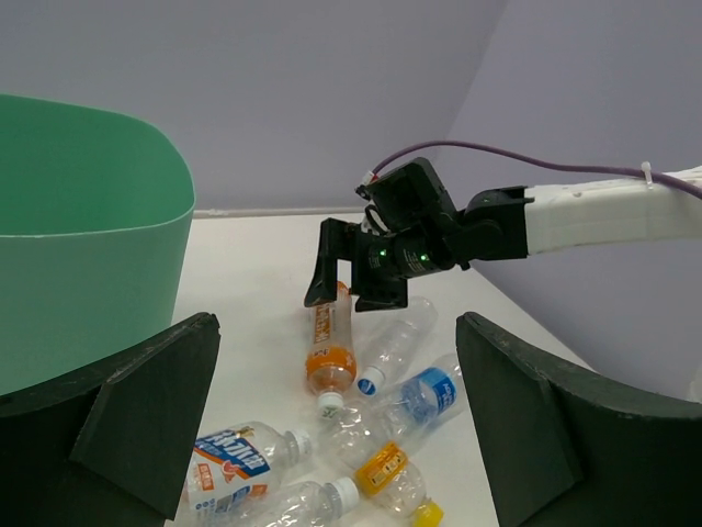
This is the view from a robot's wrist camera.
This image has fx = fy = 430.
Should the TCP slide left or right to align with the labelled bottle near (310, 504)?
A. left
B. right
A
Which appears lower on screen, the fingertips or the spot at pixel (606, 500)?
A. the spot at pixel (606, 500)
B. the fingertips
A
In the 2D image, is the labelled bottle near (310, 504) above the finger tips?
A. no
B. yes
A
